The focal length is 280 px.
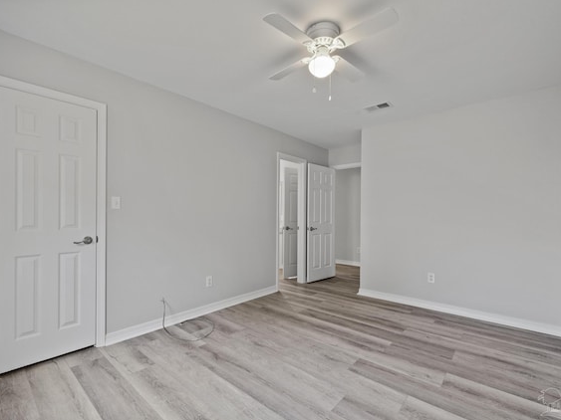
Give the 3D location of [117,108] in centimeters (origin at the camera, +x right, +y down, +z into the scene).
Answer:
(-154, -95, 260)

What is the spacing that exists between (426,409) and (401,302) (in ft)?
7.29

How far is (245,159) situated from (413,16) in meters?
2.47

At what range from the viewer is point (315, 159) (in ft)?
16.9

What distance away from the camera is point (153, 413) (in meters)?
1.68

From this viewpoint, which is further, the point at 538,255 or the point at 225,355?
the point at 538,255

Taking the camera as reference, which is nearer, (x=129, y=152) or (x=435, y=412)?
(x=435, y=412)

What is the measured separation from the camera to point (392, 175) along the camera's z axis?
13.0ft

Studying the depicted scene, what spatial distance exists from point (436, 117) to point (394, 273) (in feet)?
6.95

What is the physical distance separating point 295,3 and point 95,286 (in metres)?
2.72

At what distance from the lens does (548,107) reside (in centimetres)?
292

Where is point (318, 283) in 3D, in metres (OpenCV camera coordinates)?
(0.66, 1.28, 4.92)

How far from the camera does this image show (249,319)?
10.4 feet

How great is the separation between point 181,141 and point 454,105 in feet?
10.5

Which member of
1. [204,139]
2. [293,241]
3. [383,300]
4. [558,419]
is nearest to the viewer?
[558,419]

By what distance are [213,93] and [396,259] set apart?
3172 mm

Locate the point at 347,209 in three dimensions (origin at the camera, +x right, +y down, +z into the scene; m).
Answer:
(1.64, -0.01, 6.94)

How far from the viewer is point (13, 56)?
2051mm

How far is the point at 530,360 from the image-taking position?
2349mm

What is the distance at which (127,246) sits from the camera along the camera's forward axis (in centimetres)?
267

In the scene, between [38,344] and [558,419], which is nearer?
[558,419]

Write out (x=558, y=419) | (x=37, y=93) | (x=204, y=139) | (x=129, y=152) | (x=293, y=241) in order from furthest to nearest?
(x=293, y=241), (x=204, y=139), (x=129, y=152), (x=37, y=93), (x=558, y=419)

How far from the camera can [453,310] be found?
3.45 metres
